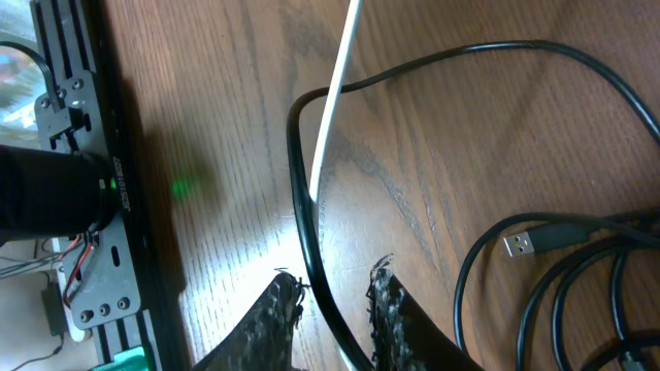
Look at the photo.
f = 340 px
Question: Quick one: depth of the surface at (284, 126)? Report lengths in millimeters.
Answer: 248 millimeters

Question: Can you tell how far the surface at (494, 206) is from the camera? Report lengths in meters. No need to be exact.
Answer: 0.20 meters

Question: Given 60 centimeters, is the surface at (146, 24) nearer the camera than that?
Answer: Yes

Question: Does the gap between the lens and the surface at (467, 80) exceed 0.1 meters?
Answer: Yes

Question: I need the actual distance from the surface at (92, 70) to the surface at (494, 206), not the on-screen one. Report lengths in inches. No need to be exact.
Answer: 13 inches

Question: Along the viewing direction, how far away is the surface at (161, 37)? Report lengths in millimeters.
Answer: 289 millimeters

